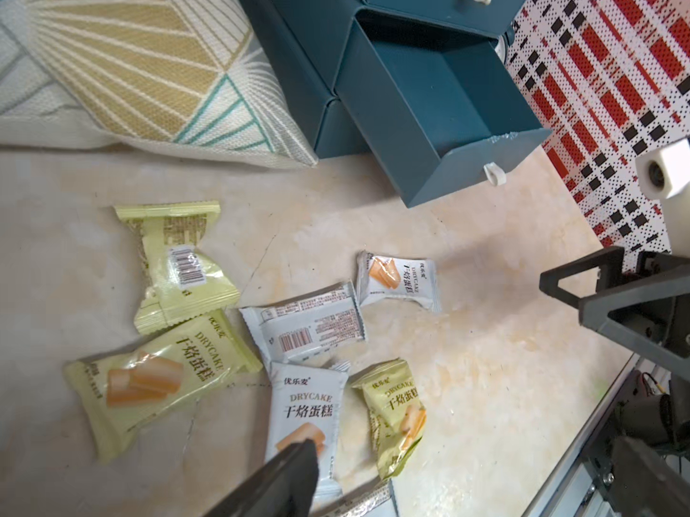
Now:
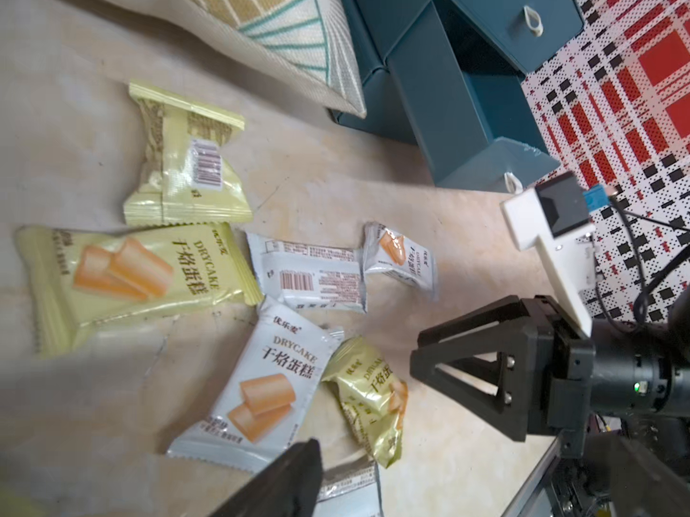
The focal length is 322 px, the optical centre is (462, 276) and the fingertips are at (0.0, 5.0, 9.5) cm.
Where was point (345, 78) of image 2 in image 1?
[286, 139]
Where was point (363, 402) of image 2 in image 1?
[385, 417]
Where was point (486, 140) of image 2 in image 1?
[436, 155]
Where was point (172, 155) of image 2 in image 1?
[157, 269]
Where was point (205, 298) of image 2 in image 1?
[214, 380]
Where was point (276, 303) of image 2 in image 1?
[282, 366]
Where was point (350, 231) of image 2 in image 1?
[344, 266]
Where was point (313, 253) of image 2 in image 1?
[304, 306]
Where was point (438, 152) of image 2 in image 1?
[401, 173]
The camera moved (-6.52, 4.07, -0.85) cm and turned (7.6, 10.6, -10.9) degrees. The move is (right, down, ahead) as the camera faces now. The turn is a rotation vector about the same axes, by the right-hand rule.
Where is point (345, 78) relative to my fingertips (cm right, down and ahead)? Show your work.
Same point in image 1: (286, 139)
Lens distortion: small
Corrected for the turn = (286, 139) rotated by (-7.6, -10.6, 10.9) degrees = (241, 136)
Parallax in x = 241 − 345 = -104 px
Pixels from centre = 241 − 462 = -221 px
Depth = (focal length × move right − pixels from centre × move ahead) / parallax = (322 × (-6.52) − (-221) × (-0.85)) / (-104) = (-2099.44 − 187.85) / (-104) = -2287.29 / (-104) = 22.0 cm
Right of the camera ≈ -8.0 cm
Down from the camera ≈ -12.7 cm
From the fingertips = (right, down, depth) − fingertips = (-8.0, -12.7, 22.0) − (0.0, 5.0, 9.5) = (-8.0, -17.7, 12.5) cm
Between the fingers? no
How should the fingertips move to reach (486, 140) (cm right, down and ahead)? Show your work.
Same point in image 1: (436, 155)
Lens distortion: small
Corrected for the turn = (436, 155) rotated by (-7.6, -10.6, 10.9) degrees = (396, 191)
Parallax in x = 396 − 486 = -90 px
Pixels from centre = 396 − 462 = -66 px
Depth = (focal length × move right − pixels from centre × move ahead) / parallax = (322 × (-6.52) − (-66) × (-0.85)) / (-90) = (-2099.44 − 56.1) / (-90) = -2155.54 / (-90) = 24.0 cm
Right of the camera ≈ 1.8 cm
Down from the camera ≈ -9.5 cm
From the fingertips = (right, down, depth) − fingertips = (1.8, -9.5, 24.0) − (0.0, 5.0, 9.5) = (1.8, -14.5, 14.5) cm
Between the fingers? no
